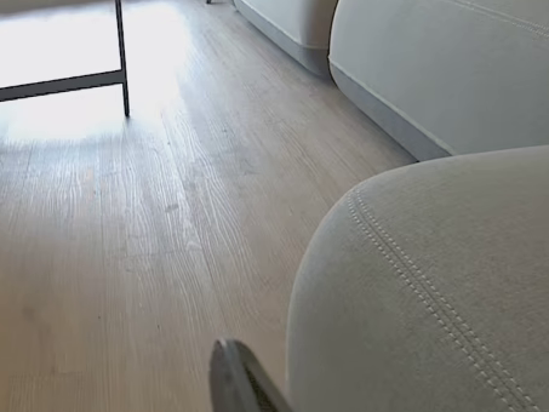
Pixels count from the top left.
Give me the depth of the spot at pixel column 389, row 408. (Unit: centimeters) 39.9
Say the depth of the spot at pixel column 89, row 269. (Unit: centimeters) 100.5
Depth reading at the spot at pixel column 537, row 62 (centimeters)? 94.7
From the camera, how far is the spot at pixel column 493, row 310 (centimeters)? 37.3
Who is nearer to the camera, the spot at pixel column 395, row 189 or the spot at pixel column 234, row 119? spot at pixel column 395, row 189
